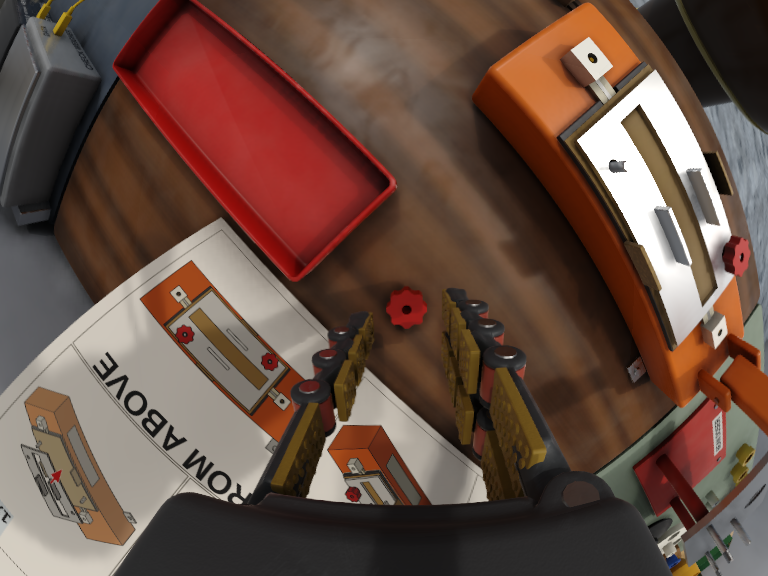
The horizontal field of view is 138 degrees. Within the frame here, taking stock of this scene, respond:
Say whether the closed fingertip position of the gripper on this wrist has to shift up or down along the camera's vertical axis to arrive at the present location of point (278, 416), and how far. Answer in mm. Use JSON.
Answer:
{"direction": "down", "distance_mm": 52}

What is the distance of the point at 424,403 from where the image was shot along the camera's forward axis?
0.809ft

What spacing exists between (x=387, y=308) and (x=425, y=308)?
2.5 centimetres

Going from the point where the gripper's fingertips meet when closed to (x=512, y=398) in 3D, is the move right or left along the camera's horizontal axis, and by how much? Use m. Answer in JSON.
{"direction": "right", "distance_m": 0.022}

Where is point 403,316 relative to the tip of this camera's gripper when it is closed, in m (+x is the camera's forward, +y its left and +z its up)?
(0.045, -0.001, 0.009)

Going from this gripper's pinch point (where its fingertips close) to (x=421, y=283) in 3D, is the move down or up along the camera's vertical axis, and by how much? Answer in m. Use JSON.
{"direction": "up", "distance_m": 0.031}

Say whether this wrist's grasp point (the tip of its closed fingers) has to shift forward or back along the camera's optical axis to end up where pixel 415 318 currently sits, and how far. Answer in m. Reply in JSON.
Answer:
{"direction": "forward", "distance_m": 0.044}

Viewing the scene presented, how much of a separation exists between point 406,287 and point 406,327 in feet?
0.088

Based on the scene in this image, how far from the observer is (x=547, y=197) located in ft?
0.641

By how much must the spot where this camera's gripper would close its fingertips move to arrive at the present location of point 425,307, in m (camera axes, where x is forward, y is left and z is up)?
(0.042, -0.015, 0.015)

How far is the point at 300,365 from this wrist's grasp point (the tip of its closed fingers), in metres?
0.081

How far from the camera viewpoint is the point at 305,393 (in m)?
0.104

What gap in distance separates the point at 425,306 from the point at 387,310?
2.5 cm

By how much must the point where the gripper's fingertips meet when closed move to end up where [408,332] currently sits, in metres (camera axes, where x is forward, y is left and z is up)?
(0.064, -0.005, -0.005)

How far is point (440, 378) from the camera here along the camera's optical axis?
239mm

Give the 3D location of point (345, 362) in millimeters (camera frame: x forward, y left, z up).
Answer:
(128, 16, -31)

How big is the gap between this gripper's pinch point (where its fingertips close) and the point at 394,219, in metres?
0.085

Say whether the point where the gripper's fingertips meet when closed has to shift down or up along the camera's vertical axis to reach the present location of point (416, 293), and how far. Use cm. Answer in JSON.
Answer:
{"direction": "up", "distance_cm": 2.4}

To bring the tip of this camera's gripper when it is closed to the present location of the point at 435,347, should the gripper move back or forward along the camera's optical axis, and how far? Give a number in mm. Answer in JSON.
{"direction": "forward", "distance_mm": 66}

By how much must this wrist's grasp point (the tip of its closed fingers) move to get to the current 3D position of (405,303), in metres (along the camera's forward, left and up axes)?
(0.042, -0.002, 0.017)
